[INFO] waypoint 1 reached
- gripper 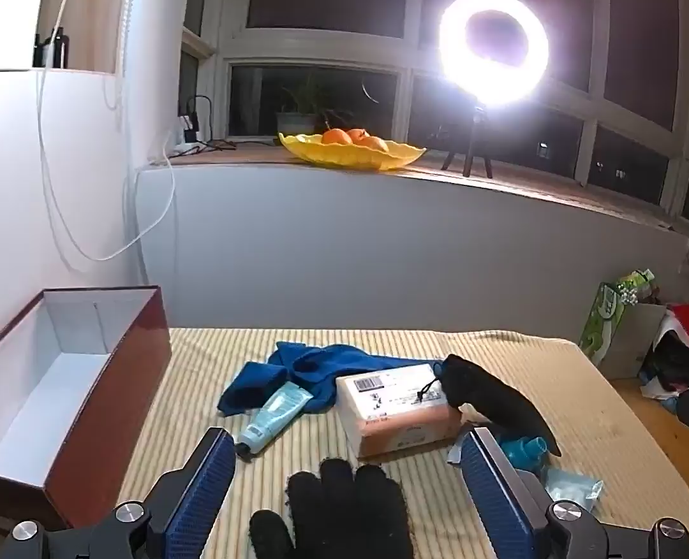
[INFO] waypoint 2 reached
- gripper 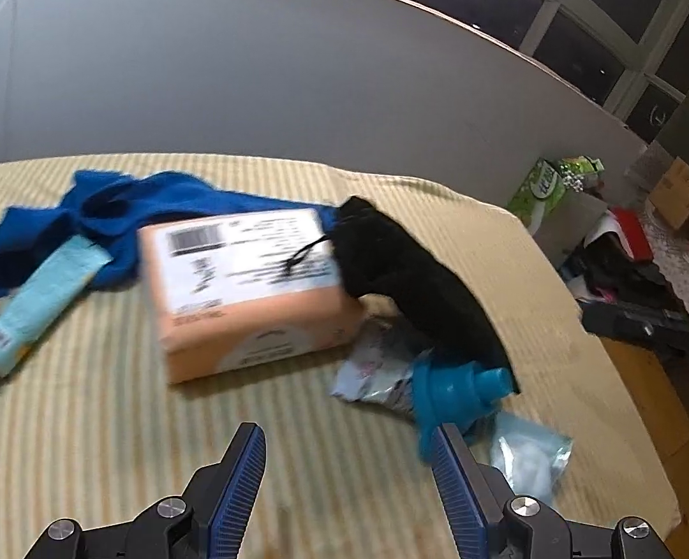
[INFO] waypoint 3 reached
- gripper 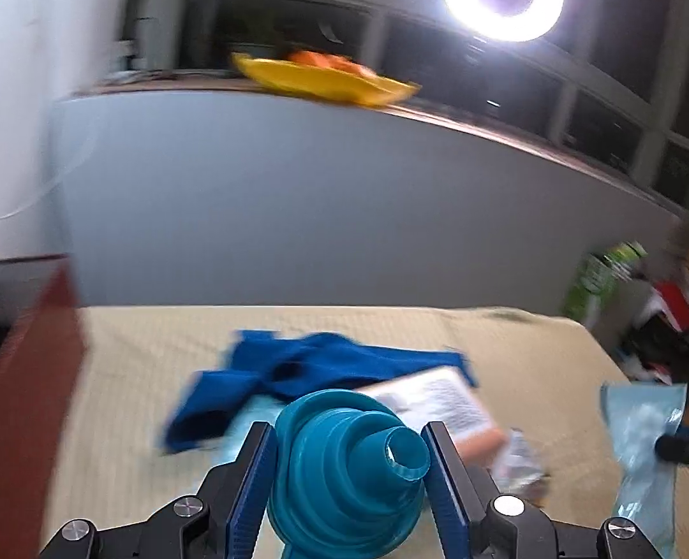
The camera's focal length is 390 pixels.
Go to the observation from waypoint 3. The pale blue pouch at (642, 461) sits 16.9 cm from the camera.
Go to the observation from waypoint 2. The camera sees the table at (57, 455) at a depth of 13.6 cm.
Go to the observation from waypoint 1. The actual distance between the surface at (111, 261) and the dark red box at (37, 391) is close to 31.9 cm.
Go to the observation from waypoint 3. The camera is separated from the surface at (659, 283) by 84.8 cm.
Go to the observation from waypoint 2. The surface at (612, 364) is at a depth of 33.9 cm.
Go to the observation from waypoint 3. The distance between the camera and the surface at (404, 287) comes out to 77.4 cm.
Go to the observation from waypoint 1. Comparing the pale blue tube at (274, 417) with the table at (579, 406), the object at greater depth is the table.
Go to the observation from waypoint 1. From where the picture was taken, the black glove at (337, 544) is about 23.8 cm away.
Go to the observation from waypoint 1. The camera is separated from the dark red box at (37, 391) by 37.2 cm.
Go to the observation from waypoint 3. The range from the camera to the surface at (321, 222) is 66.5 cm.
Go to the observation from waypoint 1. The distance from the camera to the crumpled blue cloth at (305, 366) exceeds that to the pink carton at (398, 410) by 8.4 cm.
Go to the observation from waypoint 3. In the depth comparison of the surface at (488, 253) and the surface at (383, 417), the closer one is the surface at (383, 417).
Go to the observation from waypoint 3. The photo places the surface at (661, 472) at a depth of 16.1 cm.
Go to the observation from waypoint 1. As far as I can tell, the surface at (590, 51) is 131.5 cm from the camera.
